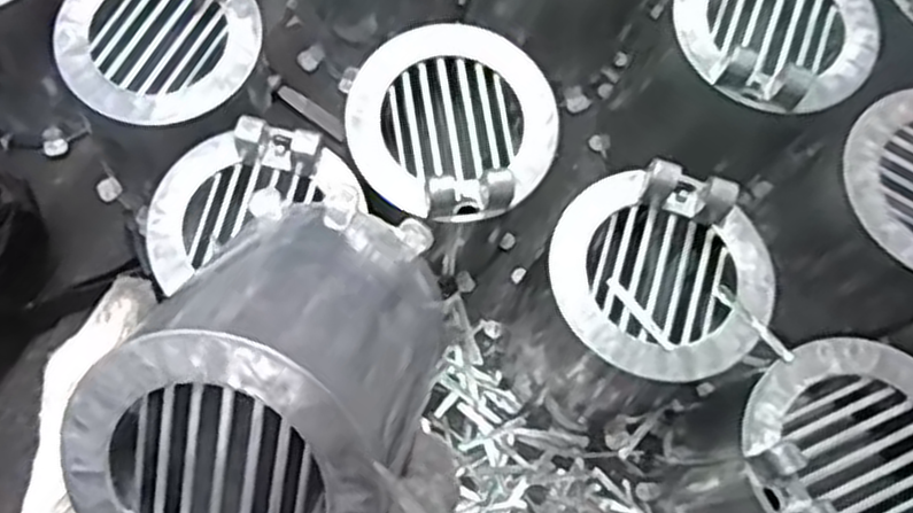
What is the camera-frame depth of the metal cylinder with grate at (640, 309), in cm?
39.7
